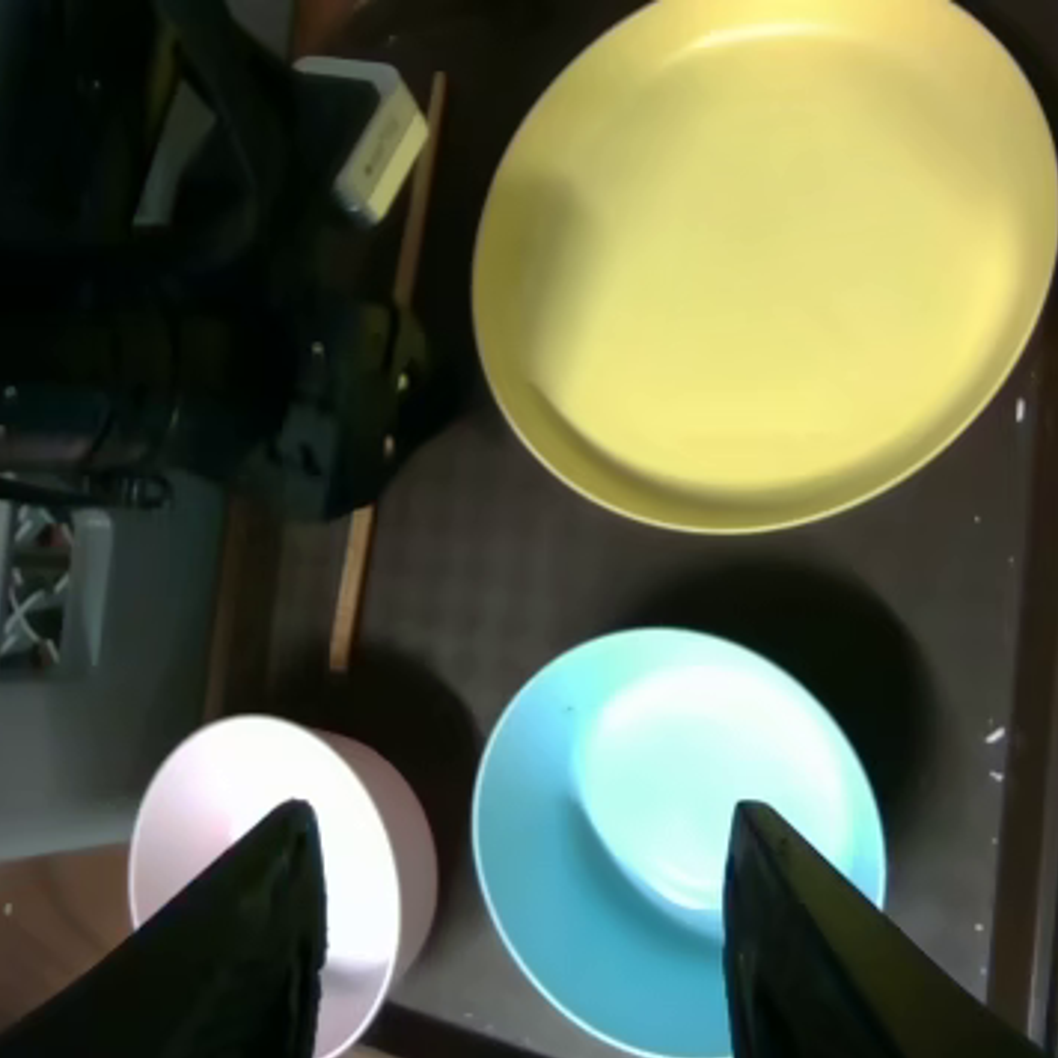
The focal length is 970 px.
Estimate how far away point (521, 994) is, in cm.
33.3
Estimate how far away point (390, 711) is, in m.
0.366
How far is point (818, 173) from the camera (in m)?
0.312
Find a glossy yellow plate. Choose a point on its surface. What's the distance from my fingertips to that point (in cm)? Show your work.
Where the fingertips would meet: at (509, 885), depth ≈ 9.5 cm
Glossy yellow plate: at (774, 218), depth ≈ 31.7 cm
Forward = object depth - fingertip depth = 31.7 - 9.5 = 22.2 cm
Right of the fingertips ≈ 8.7 cm
Down from the fingertips ≈ -13.8 cm
Total distance = sqrt(forward^2 + right^2 + down^2) = sqrt(22.2^2 + 8.7^2 + (-13.8)^2) = 27.5 cm
